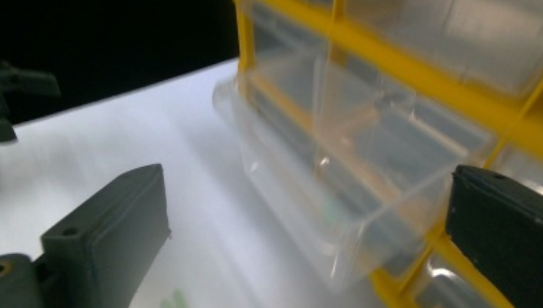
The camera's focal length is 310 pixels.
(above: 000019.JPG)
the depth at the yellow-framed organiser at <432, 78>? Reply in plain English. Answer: In camera coordinates, the yellow-framed organiser at <432, 78> has a depth of 153 mm.
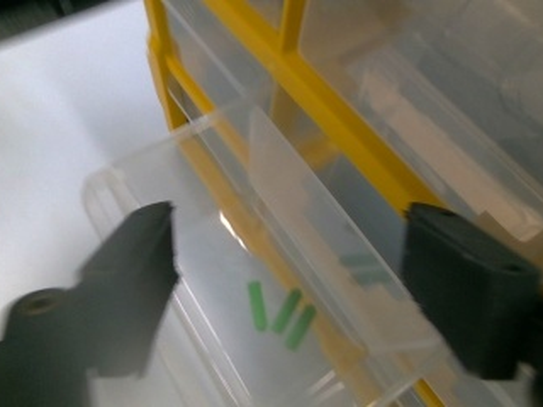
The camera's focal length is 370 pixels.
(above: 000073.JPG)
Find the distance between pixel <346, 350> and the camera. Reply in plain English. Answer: The depth of pixel <346, 350> is 280 mm.
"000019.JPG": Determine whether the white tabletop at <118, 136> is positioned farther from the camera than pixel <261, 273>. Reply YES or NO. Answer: YES
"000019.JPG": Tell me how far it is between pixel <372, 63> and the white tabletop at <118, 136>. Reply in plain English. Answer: A string stretched from pixel <372, 63> to the white tabletop at <118, 136> would measure 393 mm.
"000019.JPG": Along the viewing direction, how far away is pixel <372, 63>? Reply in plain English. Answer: The camera is separated from pixel <372, 63> by 184 mm.
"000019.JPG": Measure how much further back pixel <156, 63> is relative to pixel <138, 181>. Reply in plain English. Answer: Along the optical axis, pixel <156, 63> is offset behind pixel <138, 181> by 1287 mm.
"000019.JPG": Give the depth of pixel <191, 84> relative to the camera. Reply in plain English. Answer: The camera is separated from pixel <191, 84> by 551 mm.
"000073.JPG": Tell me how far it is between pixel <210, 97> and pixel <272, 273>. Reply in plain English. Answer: The distance of pixel <210, 97> from pixel <272, 273> is about 159 mm.
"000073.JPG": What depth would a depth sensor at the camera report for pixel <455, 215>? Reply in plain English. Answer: Measured from the camera, pixel <455, 215> is 89 mm away.
